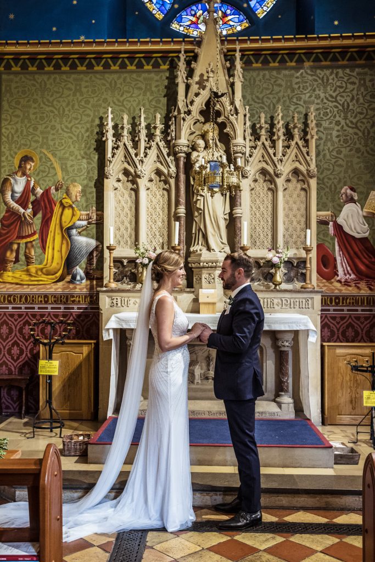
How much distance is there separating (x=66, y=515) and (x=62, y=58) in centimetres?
593

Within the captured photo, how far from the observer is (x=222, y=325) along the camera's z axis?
3.85 metres

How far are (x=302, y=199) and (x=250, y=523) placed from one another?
4444 mm

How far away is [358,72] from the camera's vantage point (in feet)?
23.1

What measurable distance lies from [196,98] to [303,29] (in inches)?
96.5

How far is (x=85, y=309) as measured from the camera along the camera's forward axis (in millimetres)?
7004

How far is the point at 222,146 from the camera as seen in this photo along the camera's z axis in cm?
695

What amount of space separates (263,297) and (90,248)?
2443mm

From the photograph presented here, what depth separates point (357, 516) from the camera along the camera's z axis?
13.1 ft

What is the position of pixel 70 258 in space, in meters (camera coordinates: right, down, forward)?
(-1.59, -0.30, 7.07)

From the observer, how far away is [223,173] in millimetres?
5852

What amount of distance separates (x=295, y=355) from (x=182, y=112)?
345 centimetres

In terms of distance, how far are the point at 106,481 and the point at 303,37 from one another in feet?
19.8

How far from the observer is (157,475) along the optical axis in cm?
379

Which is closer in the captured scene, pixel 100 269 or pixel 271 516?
pixel 271 516

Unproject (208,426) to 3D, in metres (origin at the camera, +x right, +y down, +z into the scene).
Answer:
(0.22, 1.50, 5.39)

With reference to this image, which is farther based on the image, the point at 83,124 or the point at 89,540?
the point at 83,124

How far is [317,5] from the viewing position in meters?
7.34

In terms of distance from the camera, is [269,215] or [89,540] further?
[269,215]

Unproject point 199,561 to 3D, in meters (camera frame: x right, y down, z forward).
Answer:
(0.08, 1.75, 3.26)

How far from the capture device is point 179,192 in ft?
22.7
